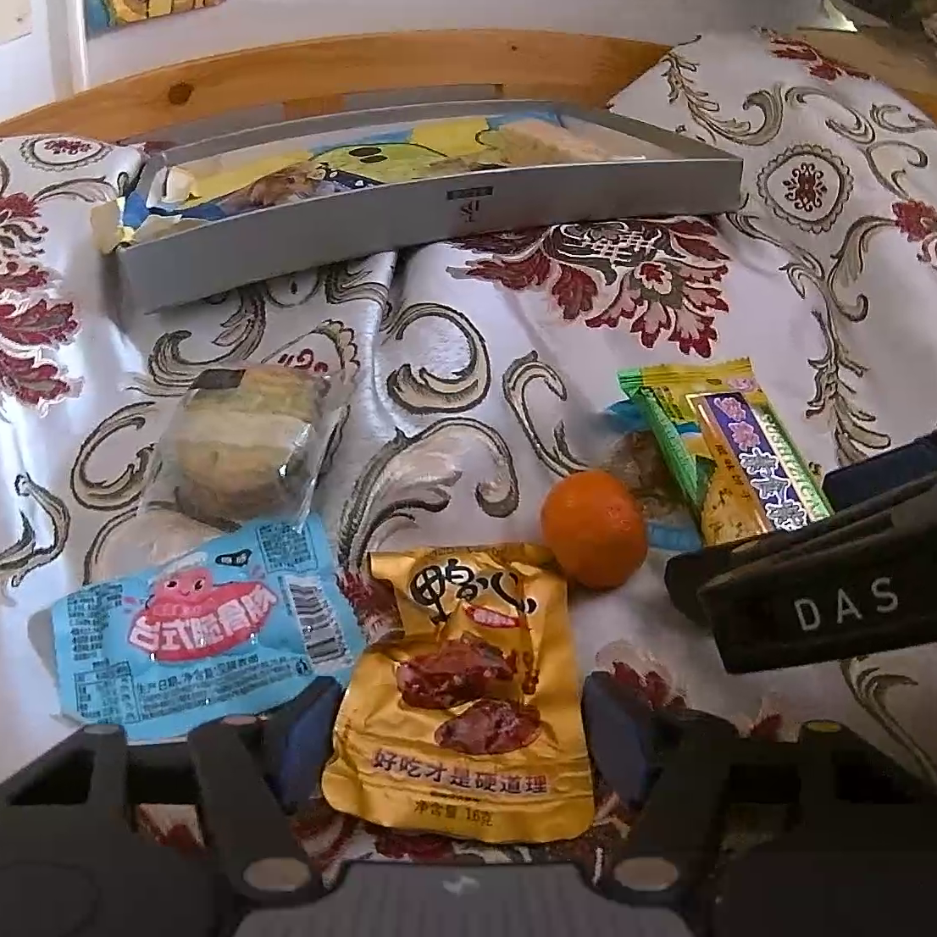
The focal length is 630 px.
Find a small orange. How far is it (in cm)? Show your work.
Location: (592, 526)
Edges: (561, 481), (629, 578)
Size in pixels = sqrt((629 - 561)^2 + (578 - 481)^2) = 118 px
Real size ≈ 3.7 cm
Distance from the camera = focal length * real size / size in pixels = 630 * 3.7 / 118 = 19.8 cm
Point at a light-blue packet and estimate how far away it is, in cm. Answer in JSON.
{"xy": [195, 621], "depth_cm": 16.6}
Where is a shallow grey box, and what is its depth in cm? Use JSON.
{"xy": [423, 213], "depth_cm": 27.4}
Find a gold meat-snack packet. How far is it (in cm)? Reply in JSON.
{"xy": [457, 696], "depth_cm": 15.4}
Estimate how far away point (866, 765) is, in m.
0.073
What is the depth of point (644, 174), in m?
0.292
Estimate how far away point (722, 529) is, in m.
0.183
